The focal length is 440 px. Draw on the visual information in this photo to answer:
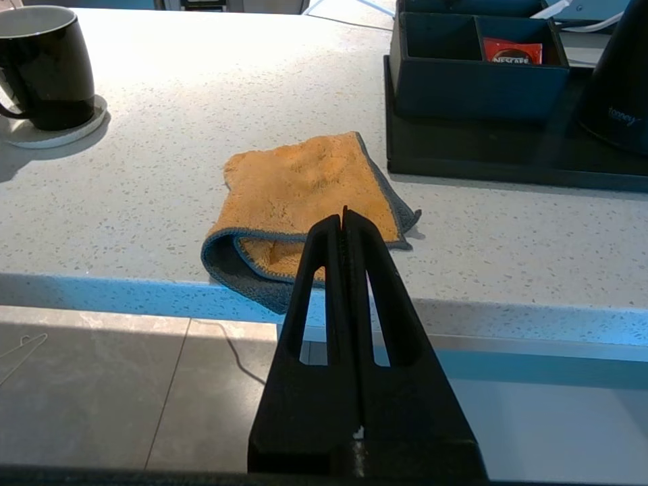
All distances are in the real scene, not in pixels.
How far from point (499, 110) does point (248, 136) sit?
0.256 m

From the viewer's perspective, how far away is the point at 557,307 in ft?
0.953

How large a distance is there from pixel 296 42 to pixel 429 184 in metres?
0.330

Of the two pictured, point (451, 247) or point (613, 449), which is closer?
point (451, 247)

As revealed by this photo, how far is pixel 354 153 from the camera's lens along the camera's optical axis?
38.6 cm

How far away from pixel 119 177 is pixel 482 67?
35.3cm

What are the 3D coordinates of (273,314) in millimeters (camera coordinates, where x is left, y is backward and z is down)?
(36, -297, 49)

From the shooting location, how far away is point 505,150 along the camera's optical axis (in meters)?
0.416

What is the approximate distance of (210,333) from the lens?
125.1 centimetres

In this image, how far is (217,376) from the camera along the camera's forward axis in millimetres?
1172

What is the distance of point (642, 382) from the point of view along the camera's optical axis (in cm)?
121.3

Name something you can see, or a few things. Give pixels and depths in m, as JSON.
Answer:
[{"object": "cup", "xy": [41, 67], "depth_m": 0.377}]

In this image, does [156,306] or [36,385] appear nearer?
[156,306]

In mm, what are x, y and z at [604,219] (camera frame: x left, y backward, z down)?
(-225, -355, -19)

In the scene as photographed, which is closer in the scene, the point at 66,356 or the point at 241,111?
the point at 241,111

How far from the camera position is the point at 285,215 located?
0.300 meters

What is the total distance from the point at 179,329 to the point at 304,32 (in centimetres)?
93.7

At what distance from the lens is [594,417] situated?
114.7 cm
